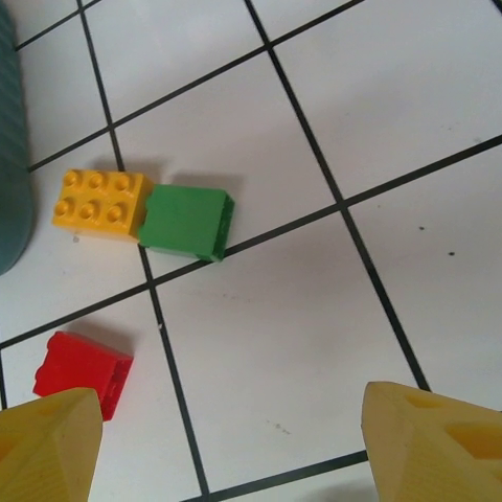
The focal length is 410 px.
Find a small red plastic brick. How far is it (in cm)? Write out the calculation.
Position in the image: (77, 361)
Edge pixels: (45, 359), (121, 389)
Size in pixels = √((121 - 45)² + (389 - 359)²) = 82 px
Actual size ≈ 4.1 cm
Distance from the camera = focal length × actual size / size in pixels = 410 × 4.1 / 82 = 20.5 cm
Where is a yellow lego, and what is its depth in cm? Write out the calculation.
Position in the image: (100, 203)
Edge pixels: (98, 236), (107, 171)
Size in pixels = √((107 - 98)² + (236 - 171)²) = 66 px
Actual size ≈ 3.3 cm
Distance from the camera = focal length × actual size / size in pixels = 410 × 3.3 / 66 = 20.5 cm
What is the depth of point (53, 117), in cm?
25.8
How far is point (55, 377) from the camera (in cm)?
19.6
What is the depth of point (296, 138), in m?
0.202
